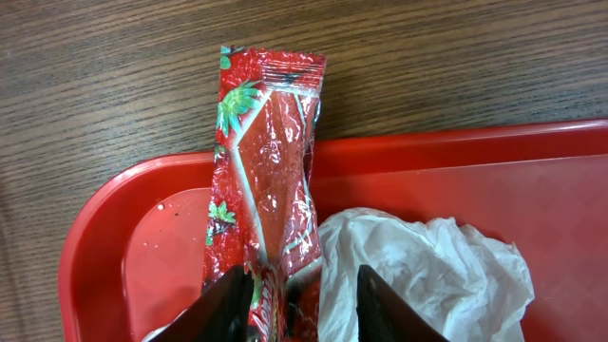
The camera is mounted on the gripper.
For the fingers to line up with the red tray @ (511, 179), the hand should shift 0.085 metres to the right.
For the fingers to line up with the red wrapper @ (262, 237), the hand should shift 0.010 metres to the left.
In the gripper's frame, the red wrapper sits relative to its pointing line, up or down, at 0.019 metres up.
The axial distance from the jaws to the red tray is 0.039 metres.
